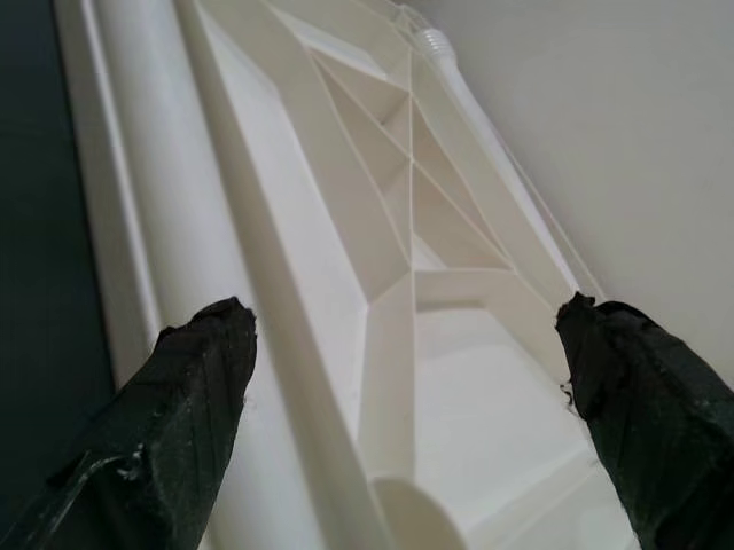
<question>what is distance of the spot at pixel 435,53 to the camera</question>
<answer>Approximately 460 millimeters</answer>
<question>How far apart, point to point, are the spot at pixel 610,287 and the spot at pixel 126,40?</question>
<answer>Approximately 382 millimeters</answer>
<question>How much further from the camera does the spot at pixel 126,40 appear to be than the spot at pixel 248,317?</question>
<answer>Approximately 91 millimeters</answer>
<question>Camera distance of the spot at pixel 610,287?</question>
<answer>Approximately 395 millimeters</answer>
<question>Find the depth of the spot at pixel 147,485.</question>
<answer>Approximately 60 millimeters</answer>
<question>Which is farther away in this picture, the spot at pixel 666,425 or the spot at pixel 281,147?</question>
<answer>The spot at pixel 281,147</answer>
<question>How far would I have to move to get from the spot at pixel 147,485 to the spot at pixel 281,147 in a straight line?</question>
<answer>Approximately 201 millimeters</answer>
